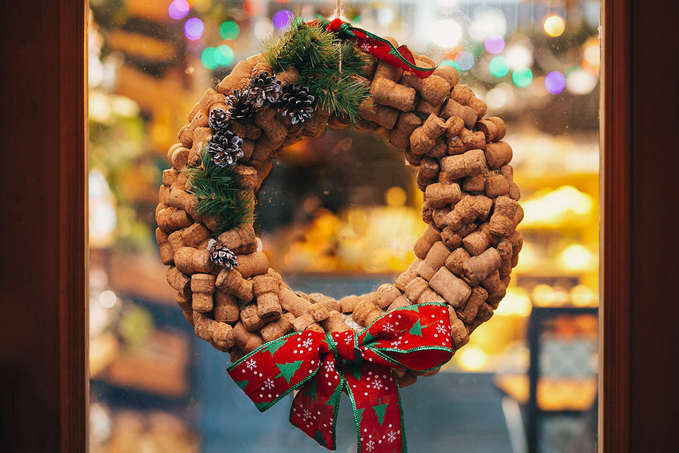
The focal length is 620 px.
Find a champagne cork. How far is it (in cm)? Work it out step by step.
Location: (463, 165)
Opposite edges: (441, 171), (484, 159)
Size in pixels = sqrt((484 - 441)**2 + (171 - 159)**2) = 45 px
Real size ~ 4.6 cm
Depth = focal length * real size / size in pixels = 620 * 4.6 / 45 = 63.4 cm
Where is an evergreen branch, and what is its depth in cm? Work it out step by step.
Location: (219, 194)
Opposite edges: (198, 166), (244, 224)
Size in pixels = sqrt((244 - 198)**2 + (224 - 166)**2) = 74 px
Real size ~ 7.3 cm
Depth = focal length * real size / size in pixels = 620 * 7.3 / 74 = 61.2 cm
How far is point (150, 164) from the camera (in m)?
0.721
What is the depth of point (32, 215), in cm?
69.2
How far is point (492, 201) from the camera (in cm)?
64.0
